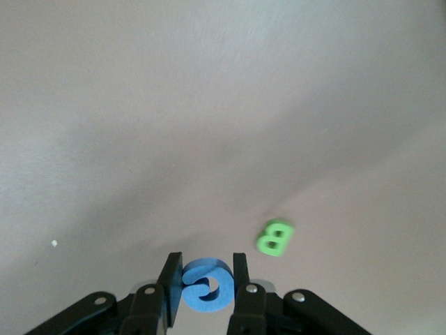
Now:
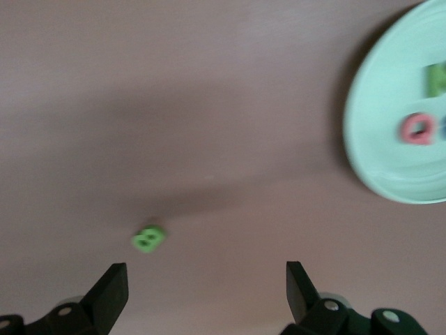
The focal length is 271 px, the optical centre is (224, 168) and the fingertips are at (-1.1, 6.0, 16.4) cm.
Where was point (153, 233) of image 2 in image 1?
[281, 227]
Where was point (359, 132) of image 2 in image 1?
out of view
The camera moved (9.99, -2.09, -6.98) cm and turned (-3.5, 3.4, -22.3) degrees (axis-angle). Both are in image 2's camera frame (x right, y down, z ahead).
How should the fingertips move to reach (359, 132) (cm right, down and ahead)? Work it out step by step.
In image 1: out of view, so can't triangulate
Depth by eye ≈ 26.5 cm
Right of the camera = (x − centre x) × depth ÷ focal length = (359 − 224) × 26.5 ÷ 271 = 13.2 cm
Down from the camera = (y − centre y) × depth ÷ focal length = (132 − 168) × 26.5 ÷ 271 = -3.5 cm
From the fingertips = (right, down, depth) − fingertips = (13.2, -3.5, 26.5) − (-1.1, 6.0, 16.4) = (14.3, -9.5, 10.1) cm
Between the fingers? no
